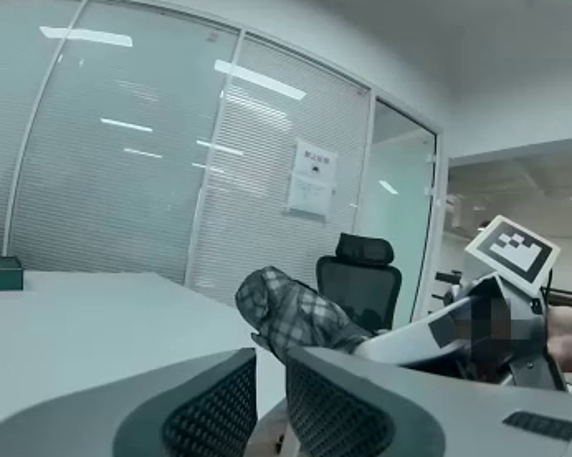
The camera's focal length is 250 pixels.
### In this picture, how far from the camera is the spot at (192,95) in feet?
~4.2 feet

### Which is nearer to us in this shot, the printed sheet seen at (308,174) or the spot at (329,270)?
the spot at (329,270)

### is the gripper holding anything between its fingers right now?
no, nothing that i can see

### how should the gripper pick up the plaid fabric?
pinch a fold gently and lift slowly

### Determine the distance from the printed sheet seen at (308,174) to the spot at (329,270). Answer in feet.
~2.1 feet

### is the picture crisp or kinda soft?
kinda soft and low-res

### Find the depth of the spot at (243,86). Answer in feet.
~4.6 feet

